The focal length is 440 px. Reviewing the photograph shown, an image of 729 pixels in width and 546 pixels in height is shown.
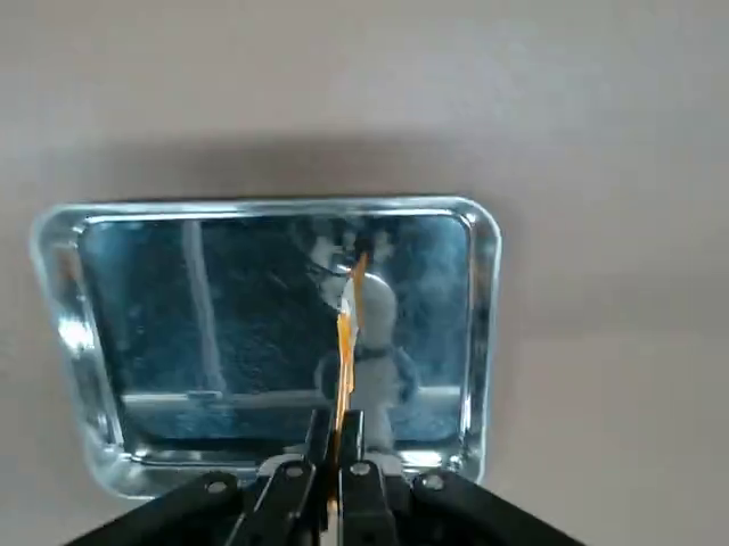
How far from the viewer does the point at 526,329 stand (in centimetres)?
28.0

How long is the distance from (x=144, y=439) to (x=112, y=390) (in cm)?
4.4

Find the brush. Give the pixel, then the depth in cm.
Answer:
(344, 324), 19.0 cm

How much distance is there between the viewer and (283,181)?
25.7 cm

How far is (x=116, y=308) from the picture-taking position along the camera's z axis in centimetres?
28.2

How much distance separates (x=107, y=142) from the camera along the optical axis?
253 mm

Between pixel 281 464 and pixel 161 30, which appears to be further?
pixel 161 30

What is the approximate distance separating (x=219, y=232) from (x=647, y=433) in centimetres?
31.4

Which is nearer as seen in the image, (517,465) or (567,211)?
(567,211)

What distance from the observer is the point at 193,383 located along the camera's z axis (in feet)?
0.982

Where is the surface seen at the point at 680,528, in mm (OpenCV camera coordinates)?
(231, 186, 322)

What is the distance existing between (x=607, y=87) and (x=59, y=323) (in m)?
0.346

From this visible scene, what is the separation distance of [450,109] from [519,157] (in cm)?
4.8

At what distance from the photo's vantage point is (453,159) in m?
0.251

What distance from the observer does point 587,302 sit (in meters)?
0.273

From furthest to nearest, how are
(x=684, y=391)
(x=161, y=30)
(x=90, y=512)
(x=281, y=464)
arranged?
(x=90, y=512), (x=684, y=391), (x=161, y=30), (x=281, y=464)

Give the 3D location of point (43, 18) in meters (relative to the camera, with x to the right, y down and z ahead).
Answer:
(-0.172, -0.137, 0.235)

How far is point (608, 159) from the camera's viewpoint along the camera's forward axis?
0.811 ft
